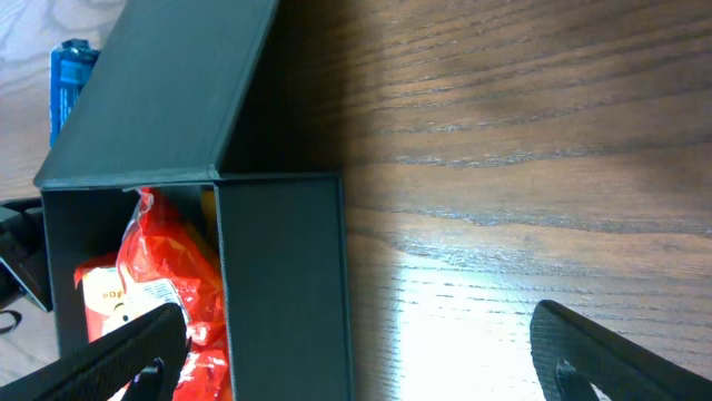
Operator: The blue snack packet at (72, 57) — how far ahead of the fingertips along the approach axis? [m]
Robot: 0.257
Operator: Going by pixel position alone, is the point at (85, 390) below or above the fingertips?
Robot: Below
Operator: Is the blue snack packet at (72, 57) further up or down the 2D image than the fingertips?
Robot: Up
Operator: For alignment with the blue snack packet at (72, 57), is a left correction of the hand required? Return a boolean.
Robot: True
